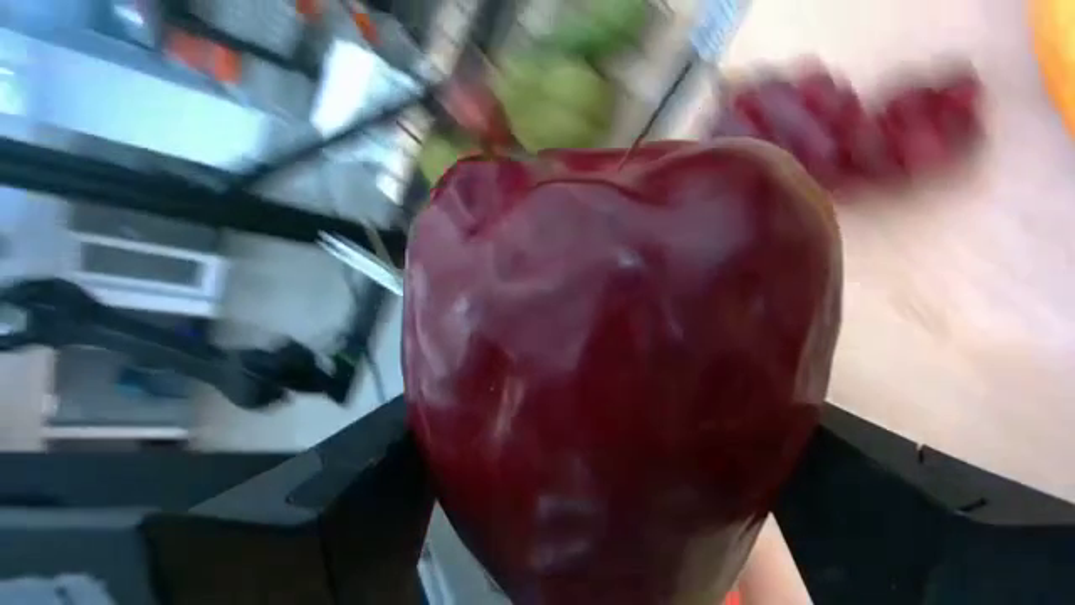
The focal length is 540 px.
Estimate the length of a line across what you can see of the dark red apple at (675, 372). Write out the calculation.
True size ≈ 5.6 cm
Opposite edges: (405, 372), (828, 372)
Size in pixels = 828 − 405 = 423 px
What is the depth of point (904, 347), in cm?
24.1
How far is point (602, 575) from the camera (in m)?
0.07
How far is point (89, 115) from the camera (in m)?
4.33
